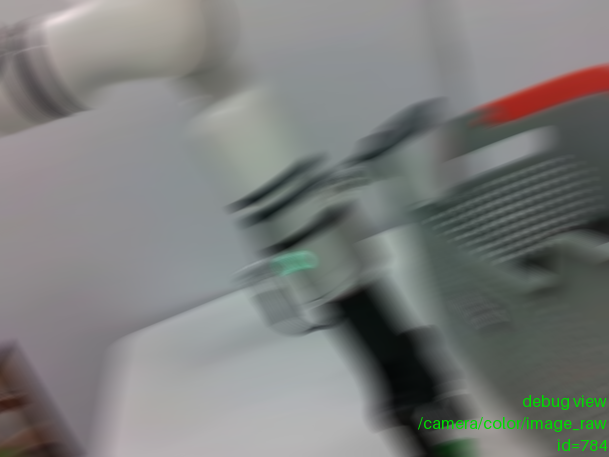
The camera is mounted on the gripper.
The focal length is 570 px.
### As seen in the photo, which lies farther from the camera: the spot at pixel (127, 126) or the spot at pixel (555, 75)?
The spot at pixel (127, 126).

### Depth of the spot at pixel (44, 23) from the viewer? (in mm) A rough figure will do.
338 mm.

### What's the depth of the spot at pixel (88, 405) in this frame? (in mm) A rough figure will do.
880 mm.

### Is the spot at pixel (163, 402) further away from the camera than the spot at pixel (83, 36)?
Yes.

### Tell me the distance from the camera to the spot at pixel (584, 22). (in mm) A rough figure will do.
577 mm.

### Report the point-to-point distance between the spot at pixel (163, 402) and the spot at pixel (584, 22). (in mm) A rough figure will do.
586 mm.

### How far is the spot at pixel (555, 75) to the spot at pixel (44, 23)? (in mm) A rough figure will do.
528 mm.

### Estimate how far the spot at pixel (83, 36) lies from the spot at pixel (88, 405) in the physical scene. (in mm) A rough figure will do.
695 mm.

